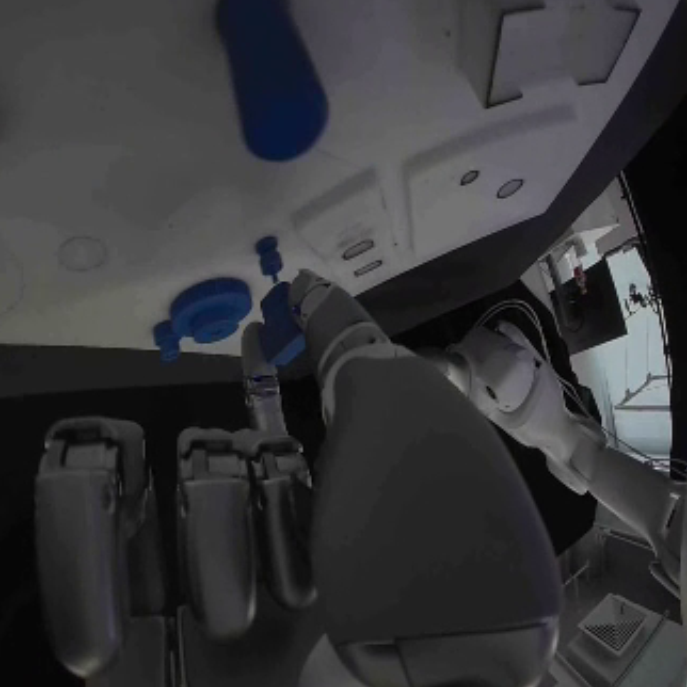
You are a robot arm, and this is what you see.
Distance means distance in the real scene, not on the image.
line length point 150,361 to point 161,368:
3.2 cm
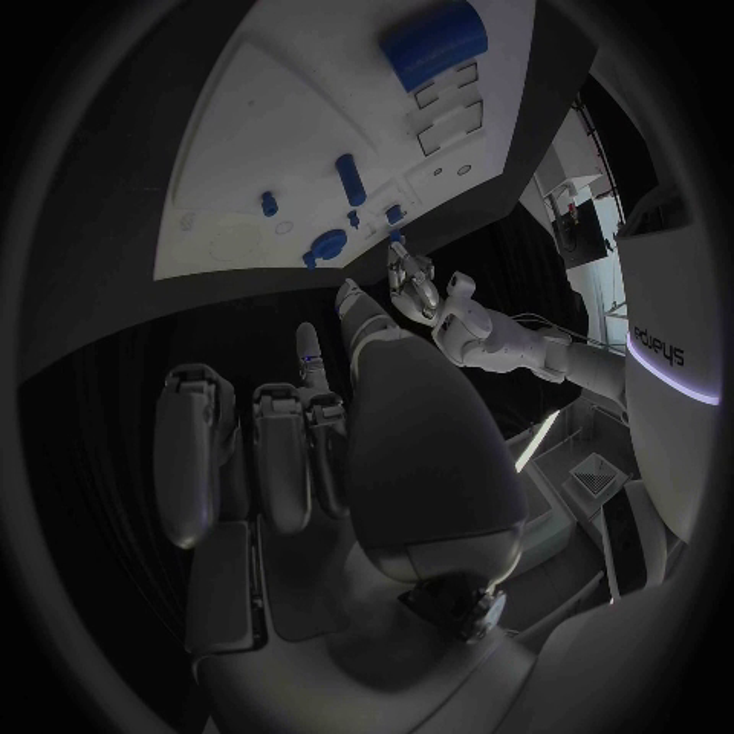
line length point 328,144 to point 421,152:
12.8 cm
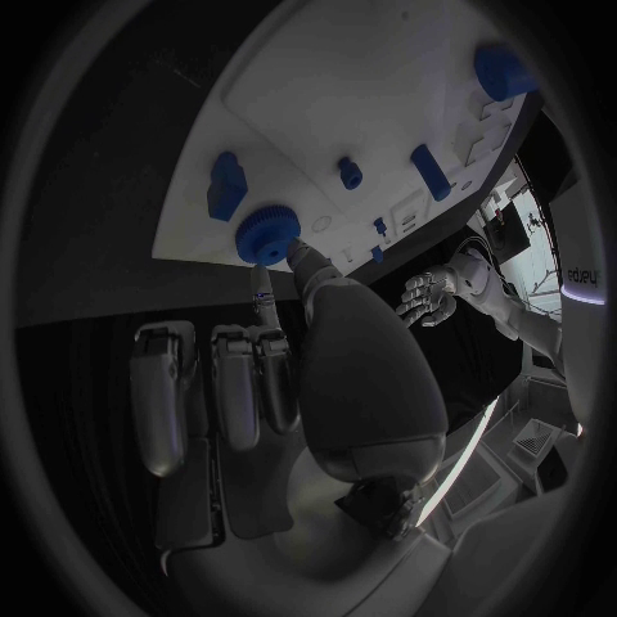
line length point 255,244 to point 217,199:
6.5 cm
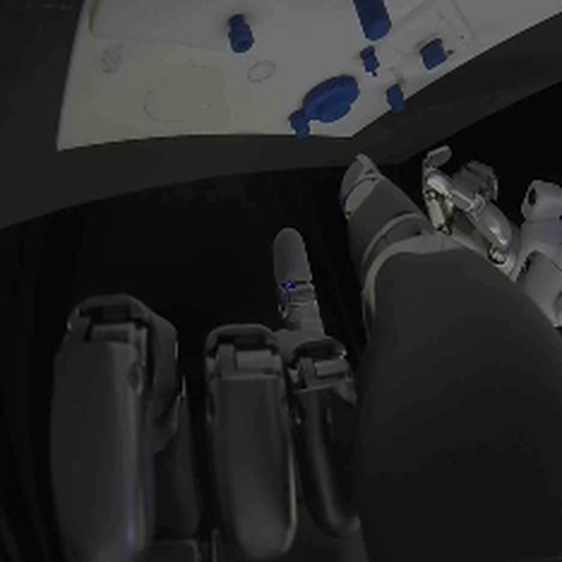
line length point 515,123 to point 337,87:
98.5 cm
